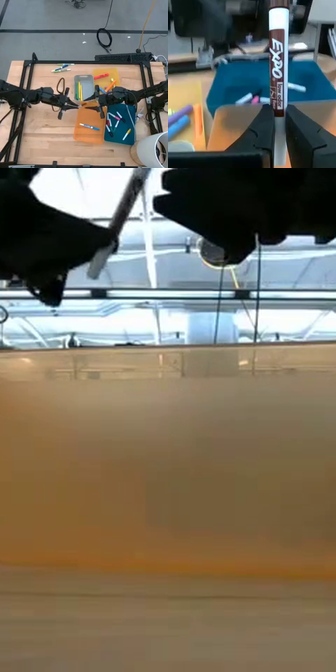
How big is the depth gap between the point at (335, 116) and the brown-capped white marker at (278, 67)?
Answer: 239 mm
Tell me the distance between the camera and the point at (182, 55).
Answer: 697 mm
For this image, determine the depth of the point at (276, 163).
Answer: 100 mm
The point at (314, 100) — depth?
Answer: 426 mm
